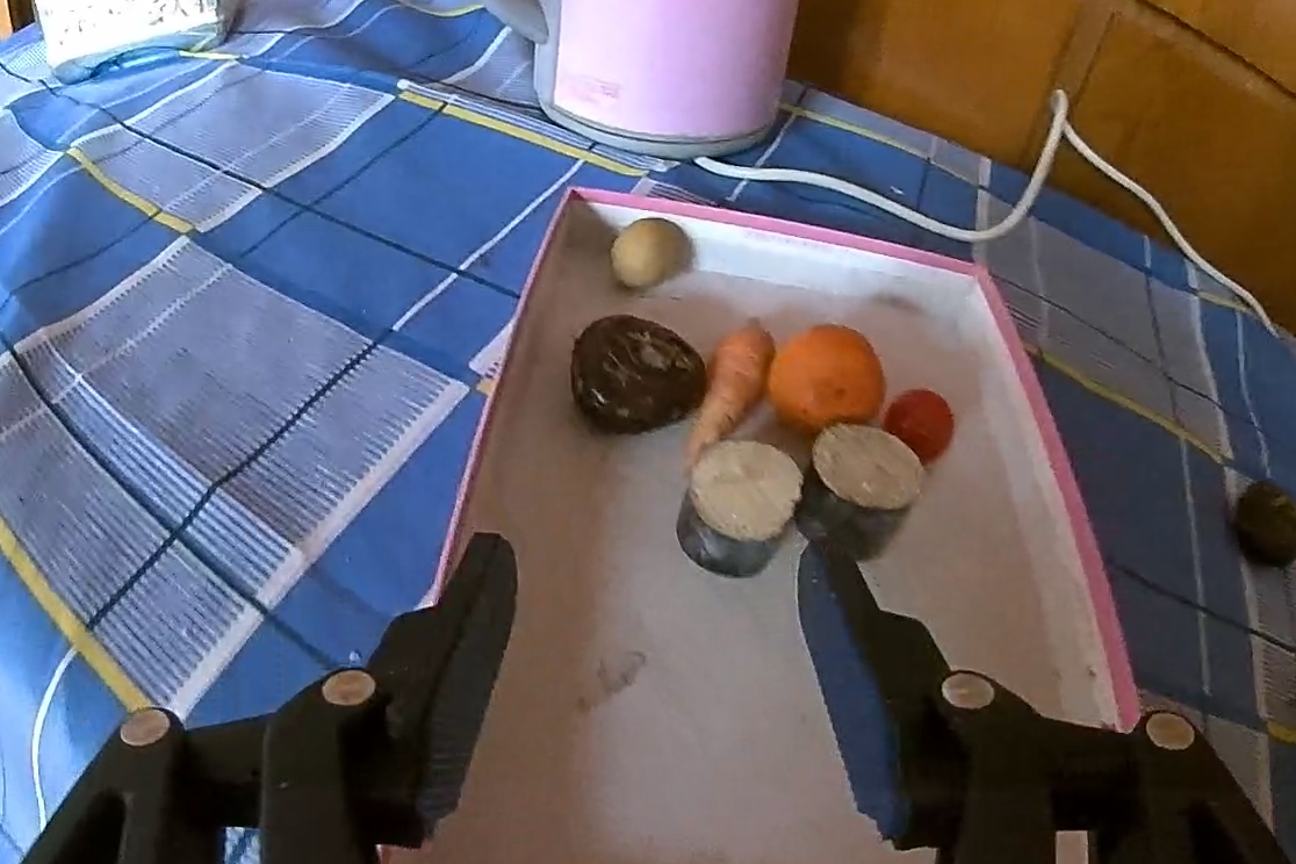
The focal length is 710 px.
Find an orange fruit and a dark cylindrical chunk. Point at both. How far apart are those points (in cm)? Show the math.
Orange fruit: pixel (823, 378), depth ≈ 22.1 cm
Dark cylindrical chunk: pixel (863, 483), depth ≈ 19.7 cm
Offset in the image plane ≈ 3.1 cm
Depth offset = 22.1 − 19.7 = 2.4 cm
Distance = √(offset in the image plane² + depth offset²) = √(3.1² + 2.4²) = 3.9 cm
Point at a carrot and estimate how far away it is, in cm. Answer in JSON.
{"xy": [740, 362], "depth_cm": 23.7}
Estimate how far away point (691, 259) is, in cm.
29.7
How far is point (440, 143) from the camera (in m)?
0.352
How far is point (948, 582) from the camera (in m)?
0.205
